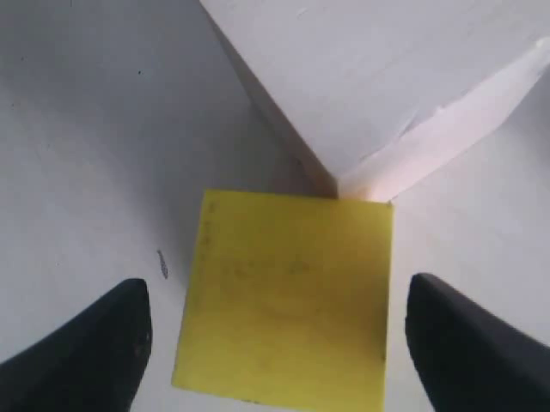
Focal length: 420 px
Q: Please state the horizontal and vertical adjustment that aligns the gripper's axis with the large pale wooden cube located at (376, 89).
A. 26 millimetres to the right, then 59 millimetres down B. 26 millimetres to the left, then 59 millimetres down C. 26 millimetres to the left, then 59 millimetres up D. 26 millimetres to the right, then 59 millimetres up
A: D. 26 millimetres to the right, then 59 millimetres up
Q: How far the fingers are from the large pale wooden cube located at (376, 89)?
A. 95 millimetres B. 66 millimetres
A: B. 66 millimetres
